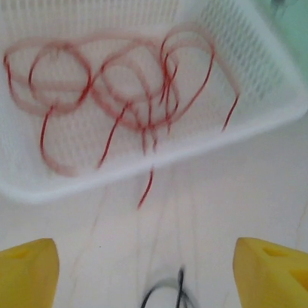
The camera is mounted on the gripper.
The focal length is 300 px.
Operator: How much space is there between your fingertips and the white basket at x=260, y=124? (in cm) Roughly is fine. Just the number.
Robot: 25
